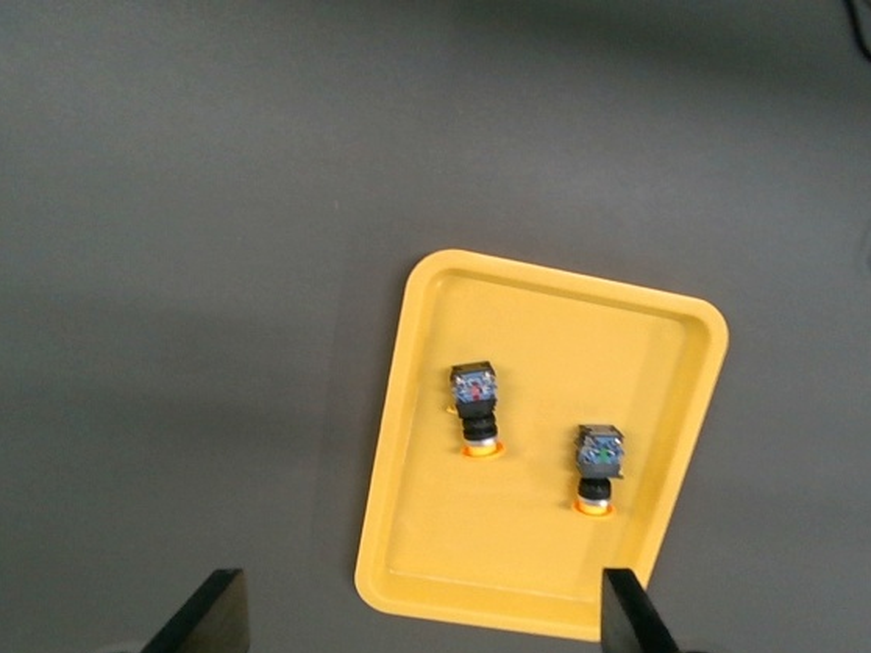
Let's figure out how wide the yellow tray @ (470, 539) is. Give it in centimeters. -> 27
Along the viewing direction, how far away is the yellow tray @ (470, 539)? Give it in centimeters. -> 57
